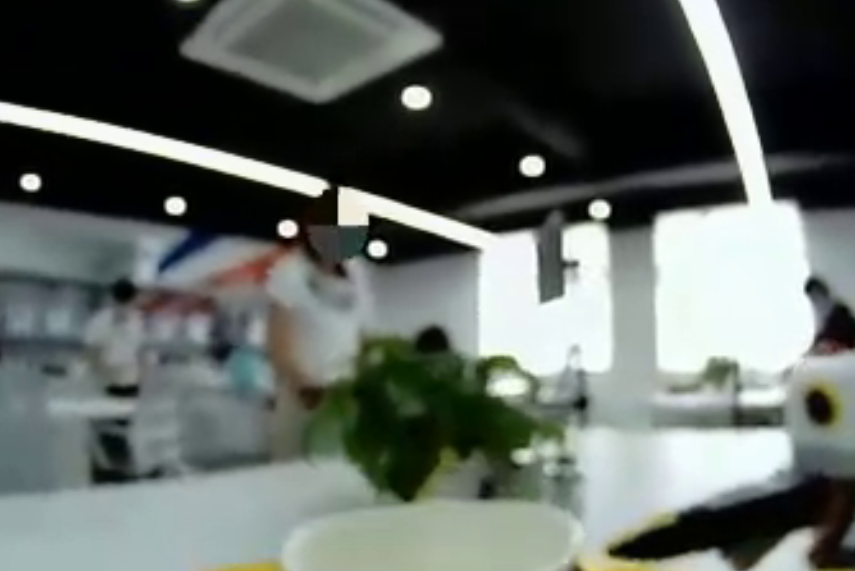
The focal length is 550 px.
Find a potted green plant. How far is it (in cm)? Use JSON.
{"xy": [410, 418], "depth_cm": 74.0}
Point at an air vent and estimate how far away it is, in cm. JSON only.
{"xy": [298, 29], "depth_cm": 215.0}
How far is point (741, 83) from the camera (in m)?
2.480
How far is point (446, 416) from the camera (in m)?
0.764
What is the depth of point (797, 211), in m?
4.523
